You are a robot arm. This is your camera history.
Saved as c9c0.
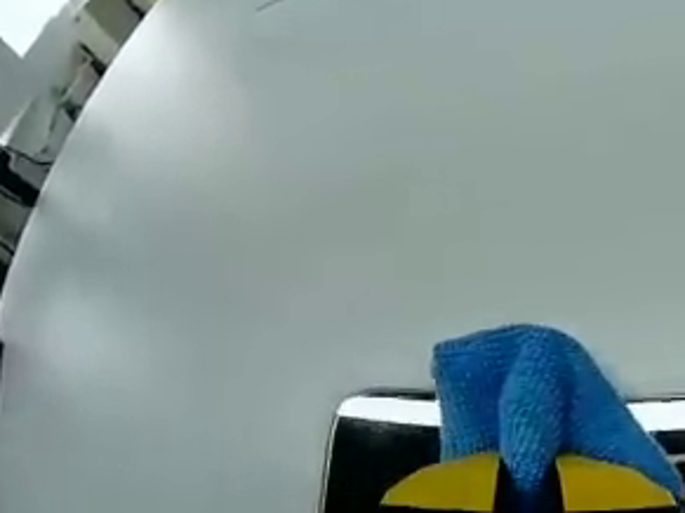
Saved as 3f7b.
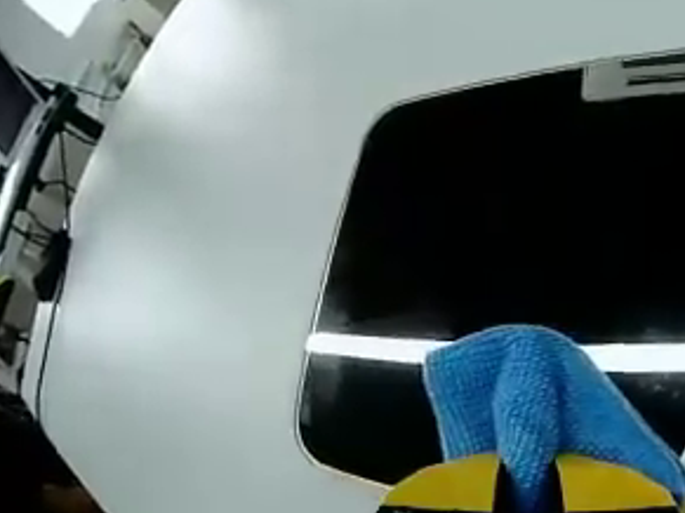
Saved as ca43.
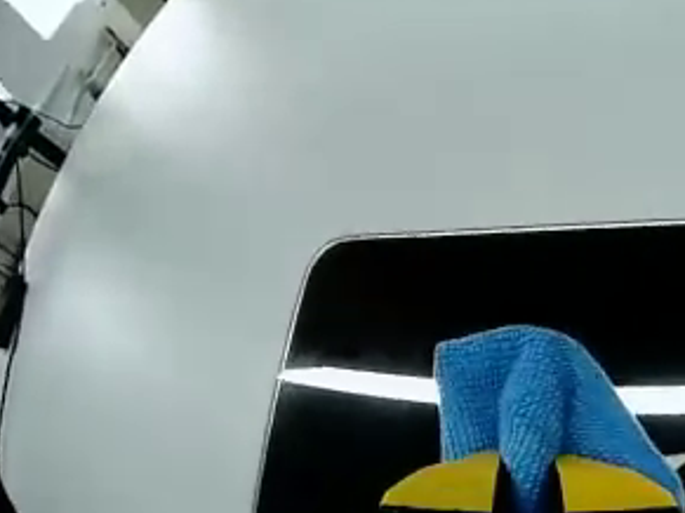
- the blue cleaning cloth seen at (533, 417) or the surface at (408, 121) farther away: surface at (408, 121)
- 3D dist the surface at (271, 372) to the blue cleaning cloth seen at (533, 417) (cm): 13.4
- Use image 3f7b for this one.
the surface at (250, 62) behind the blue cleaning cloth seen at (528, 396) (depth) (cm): 29.2
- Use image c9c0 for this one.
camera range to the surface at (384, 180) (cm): 21.5
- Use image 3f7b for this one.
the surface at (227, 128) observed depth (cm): 36.3
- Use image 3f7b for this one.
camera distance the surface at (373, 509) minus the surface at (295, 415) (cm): -3.8
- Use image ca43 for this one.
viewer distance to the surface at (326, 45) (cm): 31.4
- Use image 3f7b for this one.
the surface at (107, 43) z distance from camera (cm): 364.2
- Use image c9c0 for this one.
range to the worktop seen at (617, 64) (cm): 17.0
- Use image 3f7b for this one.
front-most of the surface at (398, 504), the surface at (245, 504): surface at (398, 504)
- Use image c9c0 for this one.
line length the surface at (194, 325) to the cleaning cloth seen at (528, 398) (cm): 19.0
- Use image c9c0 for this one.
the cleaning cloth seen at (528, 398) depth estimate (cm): 10.3
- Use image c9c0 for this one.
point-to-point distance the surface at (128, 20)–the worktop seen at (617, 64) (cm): 417.4
